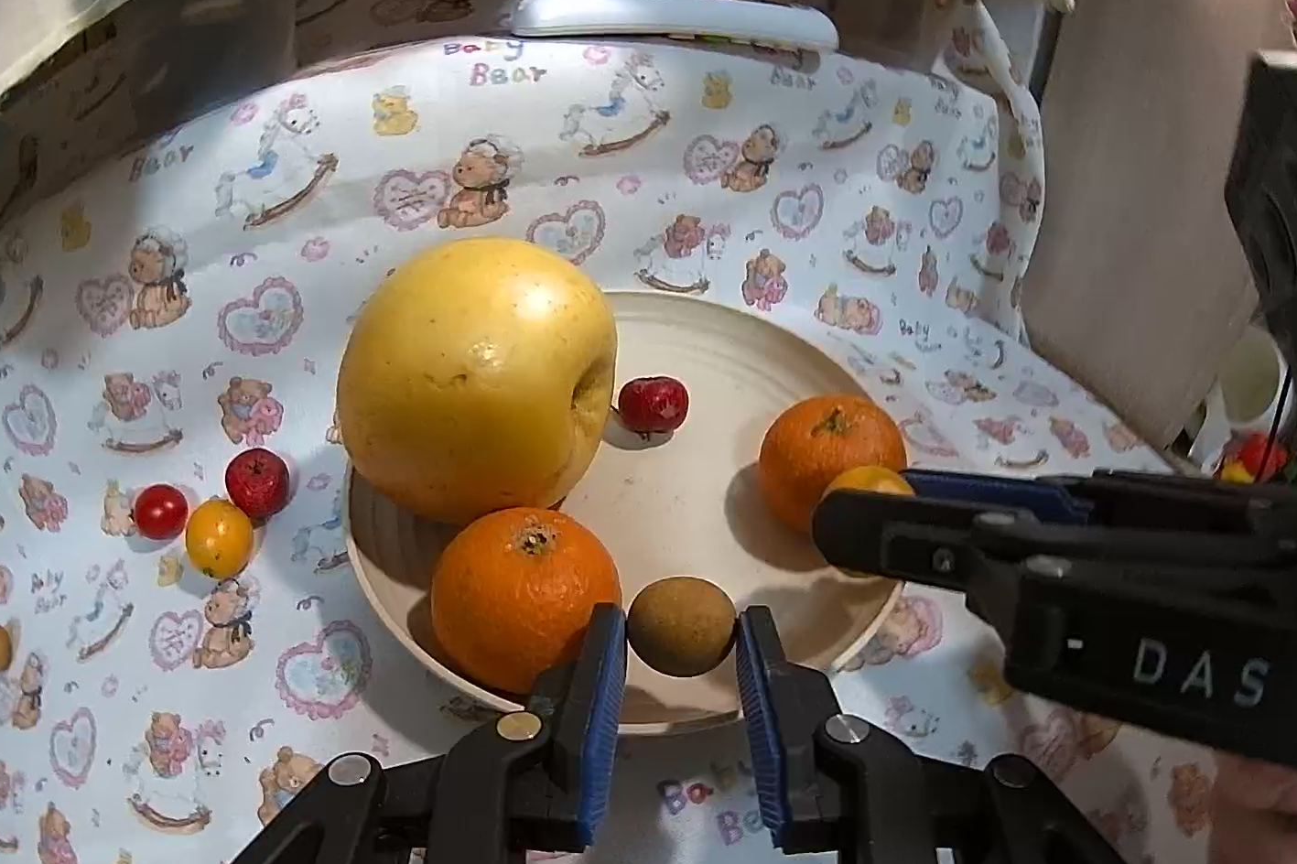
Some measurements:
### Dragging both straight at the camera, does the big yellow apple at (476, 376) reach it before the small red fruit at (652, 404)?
yes

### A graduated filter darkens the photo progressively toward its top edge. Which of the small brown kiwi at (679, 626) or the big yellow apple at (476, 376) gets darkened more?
the big yellow apple

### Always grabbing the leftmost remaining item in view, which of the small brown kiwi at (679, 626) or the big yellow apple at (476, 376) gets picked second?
the small brown kiwi

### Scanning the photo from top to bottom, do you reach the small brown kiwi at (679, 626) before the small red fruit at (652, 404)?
no

